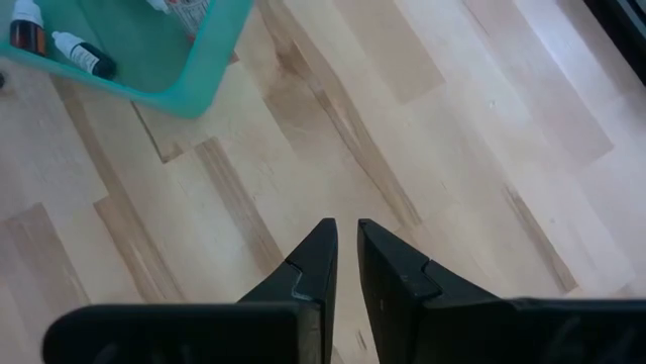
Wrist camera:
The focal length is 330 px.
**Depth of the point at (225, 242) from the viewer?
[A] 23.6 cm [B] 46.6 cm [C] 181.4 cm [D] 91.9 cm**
A

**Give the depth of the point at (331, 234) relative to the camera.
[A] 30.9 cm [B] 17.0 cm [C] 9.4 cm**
C

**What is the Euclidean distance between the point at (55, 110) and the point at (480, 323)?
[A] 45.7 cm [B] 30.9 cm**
B

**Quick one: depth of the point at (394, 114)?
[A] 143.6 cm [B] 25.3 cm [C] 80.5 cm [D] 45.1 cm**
B

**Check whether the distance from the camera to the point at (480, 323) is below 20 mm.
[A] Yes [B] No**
B

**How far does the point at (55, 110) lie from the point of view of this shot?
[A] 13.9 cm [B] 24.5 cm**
B

